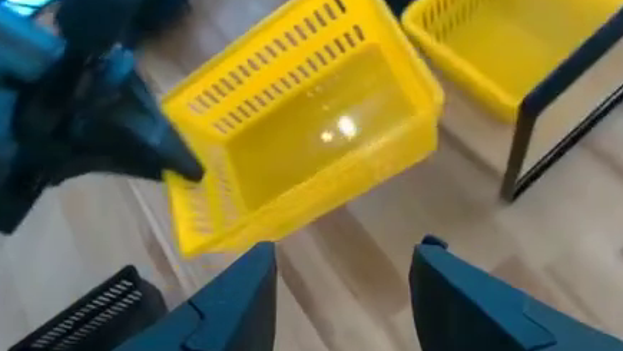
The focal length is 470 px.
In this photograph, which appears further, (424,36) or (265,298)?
(424,36)

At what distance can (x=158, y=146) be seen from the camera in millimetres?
259

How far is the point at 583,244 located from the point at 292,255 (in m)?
0.24

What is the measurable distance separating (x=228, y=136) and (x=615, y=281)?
30.3cm

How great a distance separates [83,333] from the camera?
452 millimetres

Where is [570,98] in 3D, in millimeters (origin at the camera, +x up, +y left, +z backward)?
(59, -197, -356)

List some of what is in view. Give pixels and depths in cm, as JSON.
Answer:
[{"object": "carried basket", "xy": [308, 108], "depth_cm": 31.8}]

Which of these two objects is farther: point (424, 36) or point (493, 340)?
point (424, 36)

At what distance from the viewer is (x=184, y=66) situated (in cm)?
55.6

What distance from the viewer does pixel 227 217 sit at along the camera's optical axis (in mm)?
290

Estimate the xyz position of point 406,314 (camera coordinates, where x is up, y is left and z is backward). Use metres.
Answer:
(-0.115, -0.078, -0.383)

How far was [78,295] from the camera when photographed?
0.49 meters

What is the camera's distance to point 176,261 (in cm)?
46.7

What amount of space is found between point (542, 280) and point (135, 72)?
0.33m

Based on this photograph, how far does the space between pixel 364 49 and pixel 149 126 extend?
0.15 m

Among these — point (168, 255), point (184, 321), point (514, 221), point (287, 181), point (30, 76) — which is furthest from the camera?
point (168, 255)

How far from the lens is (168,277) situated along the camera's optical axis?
0.47m

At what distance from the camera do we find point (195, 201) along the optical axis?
0.28 meters
